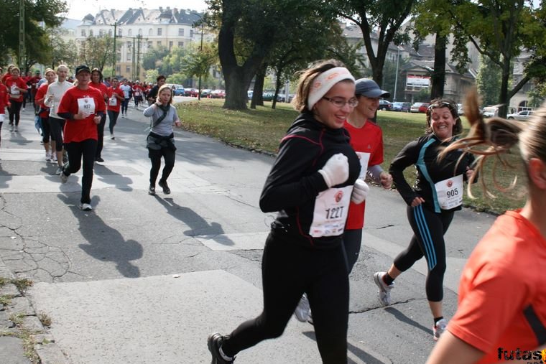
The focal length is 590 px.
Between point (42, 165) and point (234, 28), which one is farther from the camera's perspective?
point (234, 28)

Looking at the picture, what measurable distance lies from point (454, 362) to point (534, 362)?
0.24 meters

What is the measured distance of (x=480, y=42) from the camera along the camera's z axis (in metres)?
26.7

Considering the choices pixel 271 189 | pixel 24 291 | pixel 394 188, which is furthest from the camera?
pixel 394 188

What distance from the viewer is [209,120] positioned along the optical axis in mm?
27206

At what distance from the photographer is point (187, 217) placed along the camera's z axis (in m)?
8.43

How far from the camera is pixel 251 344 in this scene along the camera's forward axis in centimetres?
346

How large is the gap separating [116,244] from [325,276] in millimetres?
4305

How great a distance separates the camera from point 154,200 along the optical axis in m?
9.35

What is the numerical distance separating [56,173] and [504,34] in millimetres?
18500

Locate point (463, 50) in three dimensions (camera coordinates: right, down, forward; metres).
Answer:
(9.93, -6.85, 30.91)

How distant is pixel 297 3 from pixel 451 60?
942cm

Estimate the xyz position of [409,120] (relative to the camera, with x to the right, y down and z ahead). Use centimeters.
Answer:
(990, -444, 4318)

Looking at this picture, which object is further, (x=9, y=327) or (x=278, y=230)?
(x=9, y=327)

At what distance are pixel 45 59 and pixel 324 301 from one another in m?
56.3

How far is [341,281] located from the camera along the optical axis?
3.15 metres

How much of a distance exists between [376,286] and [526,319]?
4.25 meters

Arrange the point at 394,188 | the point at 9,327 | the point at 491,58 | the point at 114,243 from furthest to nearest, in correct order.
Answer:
the point at 491,58 > the point at 394,188 > the point at 114,243 > the point at 9,327

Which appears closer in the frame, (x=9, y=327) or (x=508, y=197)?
(x=508, y=197)

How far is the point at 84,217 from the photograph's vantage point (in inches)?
315

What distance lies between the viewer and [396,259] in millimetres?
5263

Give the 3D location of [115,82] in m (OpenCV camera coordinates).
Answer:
(-8.13, -5.15, 30.71)

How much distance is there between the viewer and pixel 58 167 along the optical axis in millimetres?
11339
